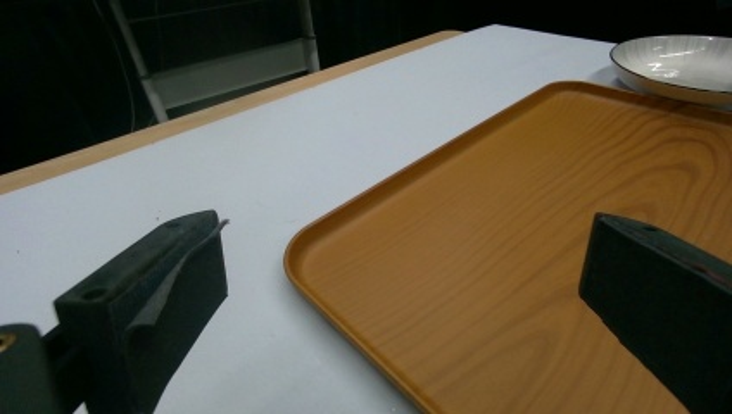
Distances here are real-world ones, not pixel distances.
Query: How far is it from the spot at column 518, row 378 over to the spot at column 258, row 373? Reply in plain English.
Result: Close to 12.2 cm.
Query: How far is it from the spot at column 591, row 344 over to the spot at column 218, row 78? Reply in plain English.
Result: Close to 177.3 cm.
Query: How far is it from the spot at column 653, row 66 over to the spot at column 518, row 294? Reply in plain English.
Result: Close to 40.0 cm.
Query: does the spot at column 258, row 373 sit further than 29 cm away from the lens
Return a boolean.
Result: false
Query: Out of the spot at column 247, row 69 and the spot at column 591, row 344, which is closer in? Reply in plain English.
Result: That would be the spot at column 591, row 344.
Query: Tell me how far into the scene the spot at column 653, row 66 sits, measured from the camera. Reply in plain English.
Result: I'd estimate 43.3 cm.
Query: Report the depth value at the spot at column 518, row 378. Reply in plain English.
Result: Its depth is about 16.8 cm.
